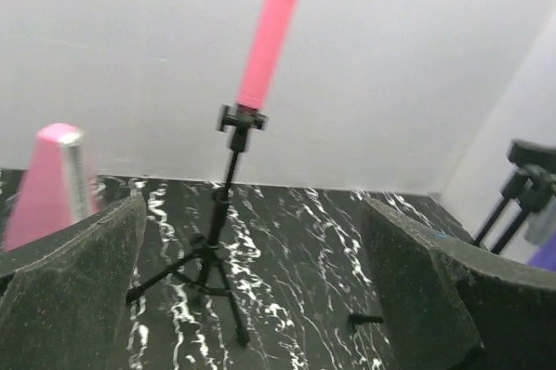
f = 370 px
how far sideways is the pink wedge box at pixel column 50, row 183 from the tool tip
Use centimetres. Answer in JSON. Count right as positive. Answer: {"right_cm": -23.0}
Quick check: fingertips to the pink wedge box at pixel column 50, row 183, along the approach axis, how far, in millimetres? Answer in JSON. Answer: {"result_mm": 160}
